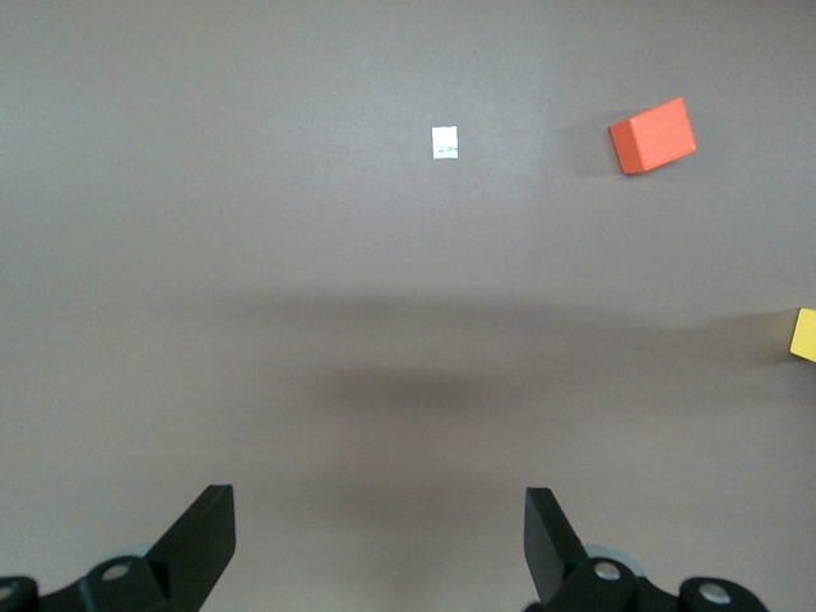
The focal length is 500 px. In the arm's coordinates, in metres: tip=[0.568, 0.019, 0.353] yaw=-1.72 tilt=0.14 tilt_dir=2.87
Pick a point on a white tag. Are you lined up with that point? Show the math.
White tag: pixel (446, 142)
Spot straight below the gripper: (408, 292)
Error right in the picture ≈ 0.041 m
Error up in the picture ≈ 0.149 m
Picture right, in the arm's axes = (cos(yaw), sin(yaw)) = (cos(-1.72), sin(-1.72)) = (-0.149, -0.989)
Picture up, in the arm's axes = (-sin(yaw), cos(yaw)) = (0.989, -0.149)
Move = error right × picture right + error up × picture up = 0.041 × (-0.149, -0.989) + 0.149 × (0.989, -0.149) = (0.141, -0.063) m
New position = tip + move = (0.568, 0.019) + (0.141, -0.063) = (0.709, -0.044) m
Length of the move = √(0.141² + (-0.063)²) = 0.154 m
Lined up (within 0.02 m)? 0.154 ≥ 0.02, so no
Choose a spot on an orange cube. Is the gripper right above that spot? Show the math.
Orange cube: pixel (652, 134)
Spot straight below the gripper: (408, 292)
Error right in the picture ≈ 0.221 m
Error up in the picture ≈ 0.147 m
Picture right, in the arm's axes = (cos(yaw), sin(yaw)) = (cos(-1.72), sin(-1.72)) = (-0.149, -0.989)
Picture up, in the arm's axes = (-sin(yaw), cos(yaw)) = (0.989, -0.149)
Move = error right × picture right + error up × picture up = 0.221 × (-0.149, -0.989) + 0.147 × (0.989, -0.149) = (0.112, -0.240) m
New position = tip + move = (0.568, 0.019) + (0.112, -0.240) = (0.680, -0.221) m
Length of the move = √(0.112² + (-0.240)²) = 0.265 m
Lined up (within 0.02 m)? 0.265 ≥ 0.02, so no
